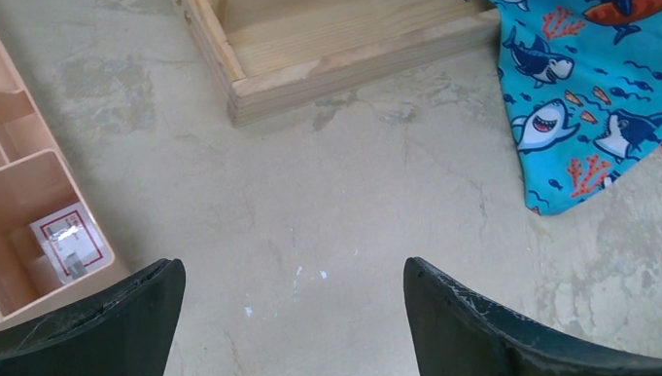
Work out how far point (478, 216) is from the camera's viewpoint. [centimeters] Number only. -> 43.2
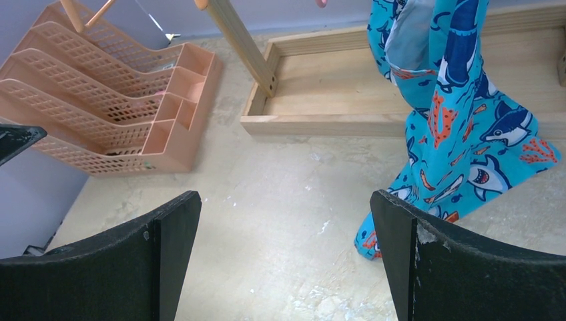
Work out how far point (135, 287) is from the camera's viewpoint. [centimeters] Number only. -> 8.6
